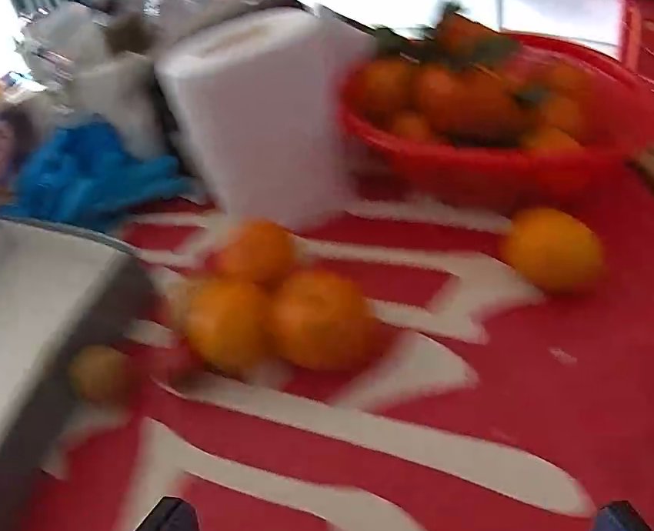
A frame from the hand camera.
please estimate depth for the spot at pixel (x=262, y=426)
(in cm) 17cm
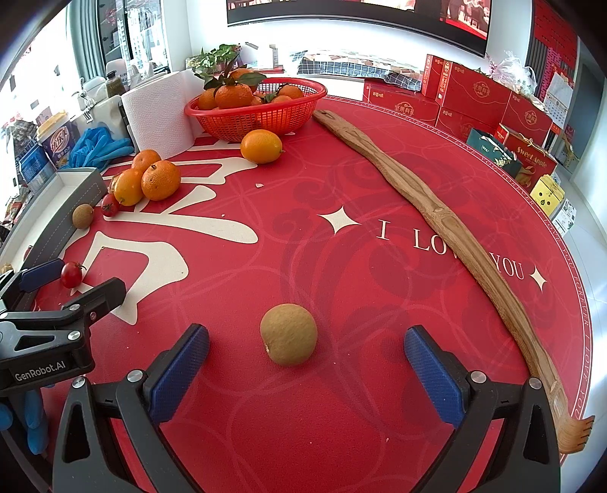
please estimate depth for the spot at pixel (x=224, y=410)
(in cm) 9cm
